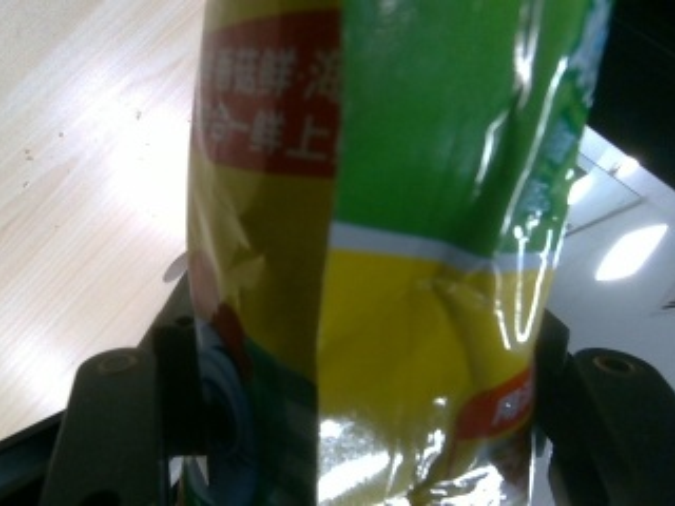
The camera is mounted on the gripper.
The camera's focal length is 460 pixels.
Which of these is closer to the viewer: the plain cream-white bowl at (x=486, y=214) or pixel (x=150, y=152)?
not in this picture
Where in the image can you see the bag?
(x=376, y=254)
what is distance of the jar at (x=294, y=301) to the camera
not in view
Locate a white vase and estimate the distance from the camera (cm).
not in view
